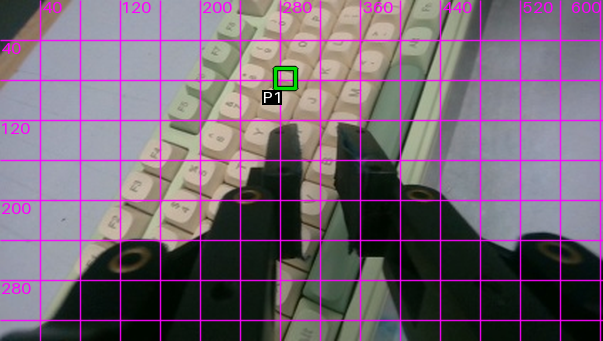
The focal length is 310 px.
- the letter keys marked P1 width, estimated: 0.017 m
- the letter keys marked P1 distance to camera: 0.161 m
